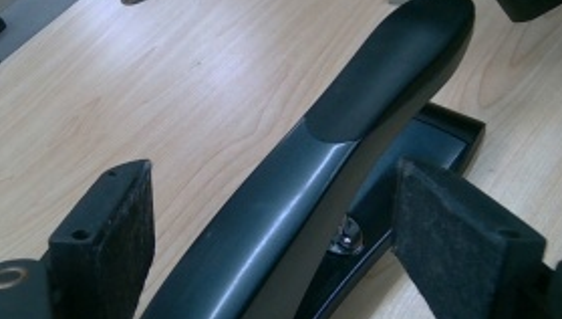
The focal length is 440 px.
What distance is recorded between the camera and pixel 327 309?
0.683 ft

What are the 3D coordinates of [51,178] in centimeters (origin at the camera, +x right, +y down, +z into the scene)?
(-18.4, 1.5, 33.0)

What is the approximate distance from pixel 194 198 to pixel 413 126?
0.466 feet

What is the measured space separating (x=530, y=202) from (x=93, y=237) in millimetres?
226

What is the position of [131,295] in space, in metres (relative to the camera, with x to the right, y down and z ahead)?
(-0.031, 0.028, 0.086)

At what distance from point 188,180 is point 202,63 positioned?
4.83 inches

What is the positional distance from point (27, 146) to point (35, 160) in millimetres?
25

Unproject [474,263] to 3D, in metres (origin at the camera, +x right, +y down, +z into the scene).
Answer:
(0.032, 0.018, 0.078)

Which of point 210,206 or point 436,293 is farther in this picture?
point 210,206

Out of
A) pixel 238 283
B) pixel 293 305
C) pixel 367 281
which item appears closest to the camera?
pixel 238 283

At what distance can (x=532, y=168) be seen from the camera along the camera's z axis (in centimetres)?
24.5

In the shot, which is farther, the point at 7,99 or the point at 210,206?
the point at 7,99

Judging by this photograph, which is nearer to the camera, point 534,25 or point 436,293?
point 436,293

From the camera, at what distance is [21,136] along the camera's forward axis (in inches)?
14.67

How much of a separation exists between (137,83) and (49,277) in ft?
1.09

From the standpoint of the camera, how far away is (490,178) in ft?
0.81

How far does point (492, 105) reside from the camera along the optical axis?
10.81 inches

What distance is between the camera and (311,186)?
163mm

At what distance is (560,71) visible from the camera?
0.914 ft

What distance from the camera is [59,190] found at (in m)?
0.32

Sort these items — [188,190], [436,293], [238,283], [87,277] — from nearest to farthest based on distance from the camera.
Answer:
[87,277] < [436,293] < [238,283] < [188,190]

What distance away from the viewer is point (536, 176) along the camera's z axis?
242 millimetres
